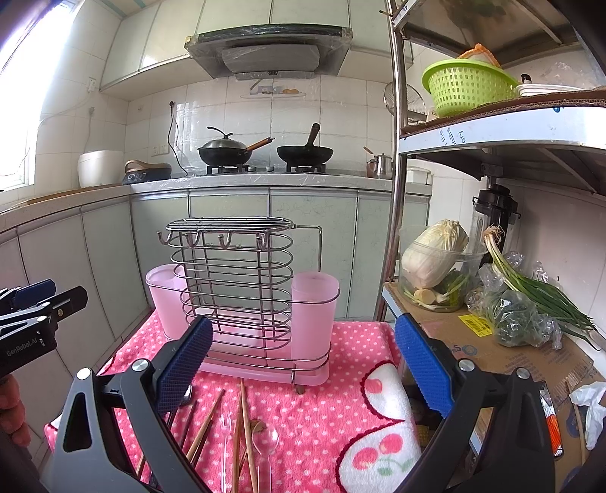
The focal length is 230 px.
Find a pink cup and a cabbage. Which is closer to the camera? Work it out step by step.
Pink cup: at (312, 321), depth ≈ 28.8 cm
Cabbage: at (430, 257), depth ≈ 44.4 cm
Compare the depths: 28.8 < 44.4
Closer to the camera: pink cup
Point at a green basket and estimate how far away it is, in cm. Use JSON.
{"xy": [459, 84], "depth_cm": 23.2}
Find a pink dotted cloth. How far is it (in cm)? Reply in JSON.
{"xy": [320, 425], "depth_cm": 24.2}
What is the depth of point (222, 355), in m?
0.32
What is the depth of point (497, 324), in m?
0.31
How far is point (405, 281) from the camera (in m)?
0.51
